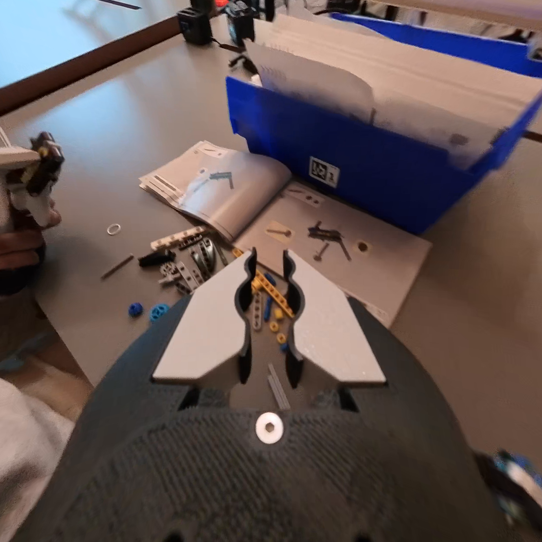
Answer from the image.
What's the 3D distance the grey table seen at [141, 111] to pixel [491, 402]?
A straight line from the grey table seen at [141, 111] to pixel [491, 402] would be 64.0 cm long.
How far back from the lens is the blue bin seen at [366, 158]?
The blue bin seen at [366, 158] appears at a camera distance of 22.1 cm.
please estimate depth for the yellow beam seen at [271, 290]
The yellow beam seen at [271, 290] is at a depth of 23.6 cm.
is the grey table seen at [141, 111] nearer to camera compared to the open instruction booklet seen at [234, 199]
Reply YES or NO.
NO
